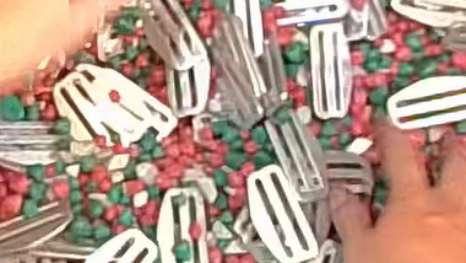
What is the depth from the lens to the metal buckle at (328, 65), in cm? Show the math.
Edges: (329, 23), (332, 119)
Real size across the line of sight: about 6.1 cm
Apparent size = sqrt((332 - 329)^2 + (119 - 23)^2) = 96 px
Focal length: about 810 px
Depth = focal length * real size / apparent size = 810 * 6.1 / 96 = 51.5 cm
